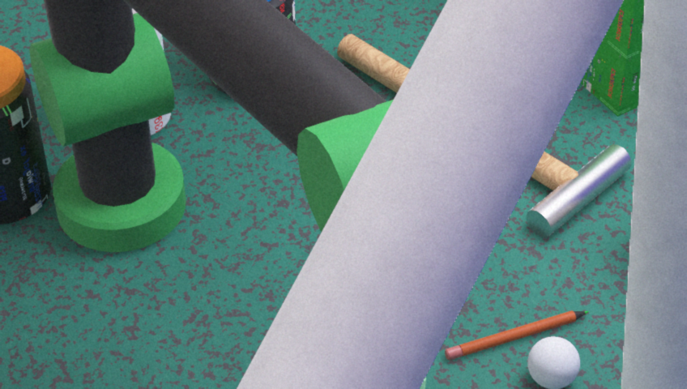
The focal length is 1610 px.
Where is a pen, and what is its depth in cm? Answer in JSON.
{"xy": [513, 334], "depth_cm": 126.3}
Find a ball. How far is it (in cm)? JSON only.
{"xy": [553, 362], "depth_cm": 120.8}
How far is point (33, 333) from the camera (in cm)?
128.0
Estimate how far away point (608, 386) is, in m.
1.235
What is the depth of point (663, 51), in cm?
68.7
